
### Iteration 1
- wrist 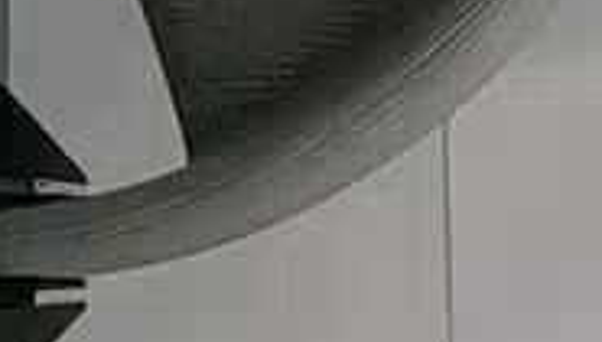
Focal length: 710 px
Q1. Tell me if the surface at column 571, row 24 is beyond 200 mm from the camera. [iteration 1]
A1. Yes

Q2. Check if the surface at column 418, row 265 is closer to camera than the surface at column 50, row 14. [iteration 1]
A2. Yes


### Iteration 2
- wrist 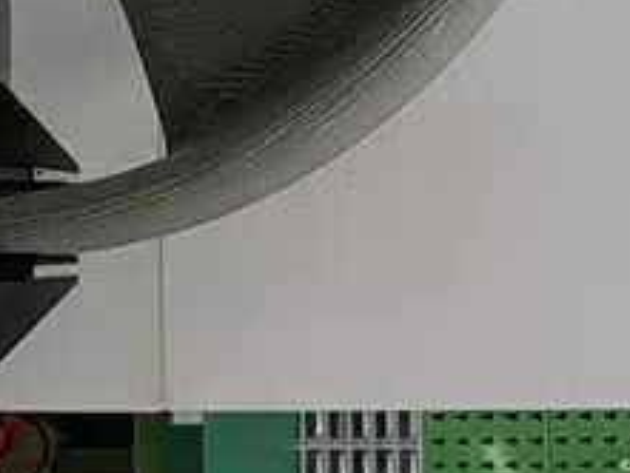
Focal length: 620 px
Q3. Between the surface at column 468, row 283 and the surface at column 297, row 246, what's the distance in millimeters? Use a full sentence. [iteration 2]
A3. Taking depth into account, the surface at column 468, row 283 and the surface at column 297, row 246 are 108 mm apart.

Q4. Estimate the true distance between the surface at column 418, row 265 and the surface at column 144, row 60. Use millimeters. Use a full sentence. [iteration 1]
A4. The surface at column 144, row 60 lies at a distance from the surface at column 418, row 265 of about 210 mm.

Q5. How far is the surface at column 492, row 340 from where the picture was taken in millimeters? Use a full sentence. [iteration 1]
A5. The camera sees the surface at column 492, row 340 at a depth of 369 mm.

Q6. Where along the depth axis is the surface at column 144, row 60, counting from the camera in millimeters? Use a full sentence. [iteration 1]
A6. The estimated depth of the surface at column 144, row 60 from the camera is 450 mm.

